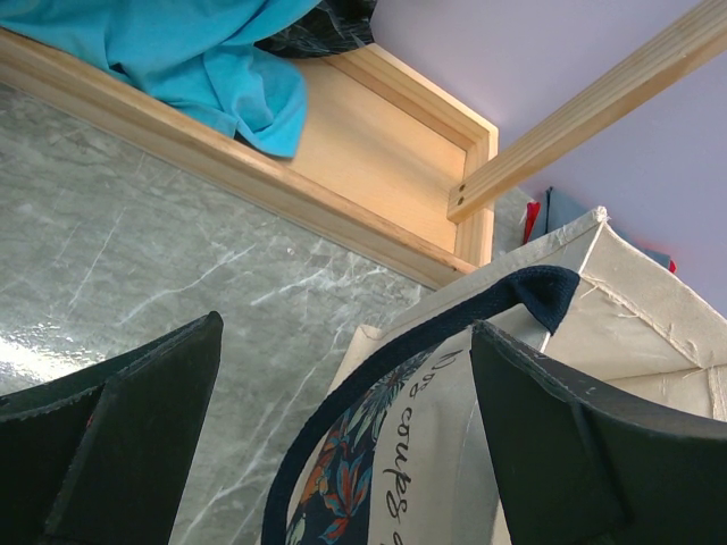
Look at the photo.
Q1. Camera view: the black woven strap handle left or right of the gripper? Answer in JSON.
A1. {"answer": "right"}

